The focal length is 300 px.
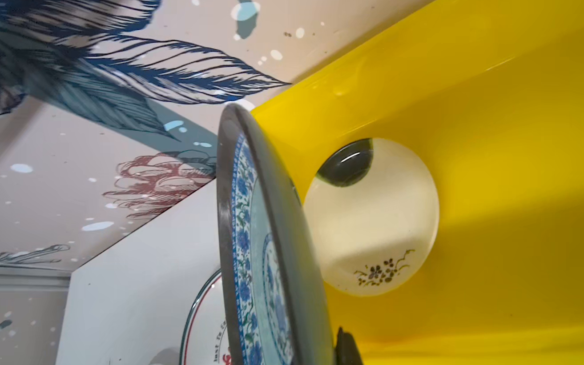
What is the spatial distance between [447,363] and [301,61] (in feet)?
1.064

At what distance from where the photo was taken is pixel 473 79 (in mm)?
275

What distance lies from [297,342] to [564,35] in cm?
32.7

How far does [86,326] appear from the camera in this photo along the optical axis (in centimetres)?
66.3

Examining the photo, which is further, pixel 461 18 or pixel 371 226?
pixel 371 226

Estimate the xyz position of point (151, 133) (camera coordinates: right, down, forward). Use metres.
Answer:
(-0.196, -0.066, 0.452)

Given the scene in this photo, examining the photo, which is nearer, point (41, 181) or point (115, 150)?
point (115, 150)

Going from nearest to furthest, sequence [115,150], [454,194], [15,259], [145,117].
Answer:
1. [454,194]
2. [145,117]
3. [115,150]
4. [15,259]

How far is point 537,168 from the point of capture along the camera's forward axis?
22.6cm

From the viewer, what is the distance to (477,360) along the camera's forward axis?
0.151 m

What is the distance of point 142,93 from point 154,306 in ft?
1.078

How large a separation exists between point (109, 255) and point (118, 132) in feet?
1.162

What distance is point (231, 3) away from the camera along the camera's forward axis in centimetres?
30.7

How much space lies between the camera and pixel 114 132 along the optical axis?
0.443m

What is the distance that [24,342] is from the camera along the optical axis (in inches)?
29.05

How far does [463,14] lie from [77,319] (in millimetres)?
858

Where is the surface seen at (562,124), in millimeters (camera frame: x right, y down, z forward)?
(223, -45, 221)

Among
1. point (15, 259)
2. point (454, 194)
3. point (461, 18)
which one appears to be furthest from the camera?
point (15, 259)

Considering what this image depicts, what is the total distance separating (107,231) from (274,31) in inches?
21.90

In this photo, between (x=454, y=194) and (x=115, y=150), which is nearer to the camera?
(x=454, y=194)

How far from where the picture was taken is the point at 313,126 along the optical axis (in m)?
0.346

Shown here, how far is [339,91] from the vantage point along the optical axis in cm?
29.6

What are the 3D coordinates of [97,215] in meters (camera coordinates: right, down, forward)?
(-0.364, 0.059, 0.619)
